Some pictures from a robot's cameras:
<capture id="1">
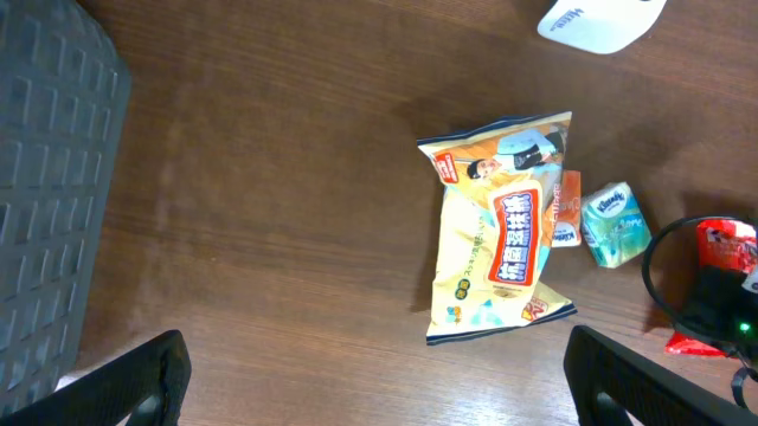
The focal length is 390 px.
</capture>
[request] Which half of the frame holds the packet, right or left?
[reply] right
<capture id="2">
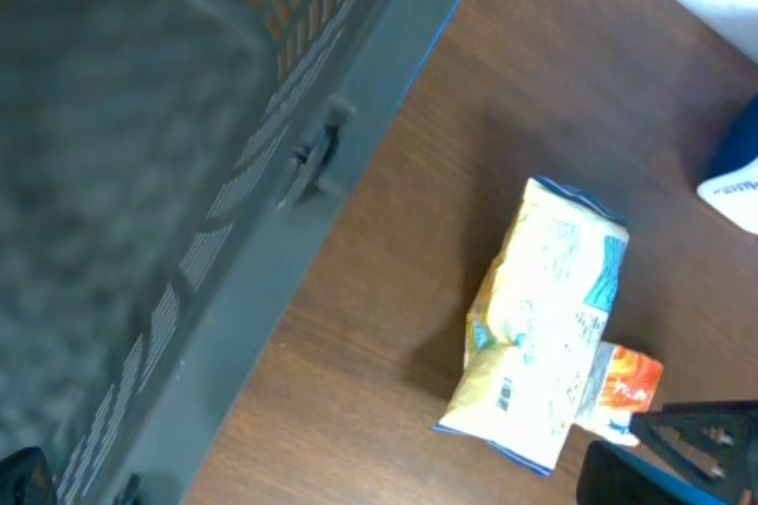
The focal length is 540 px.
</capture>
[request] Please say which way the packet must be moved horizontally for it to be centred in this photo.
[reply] left
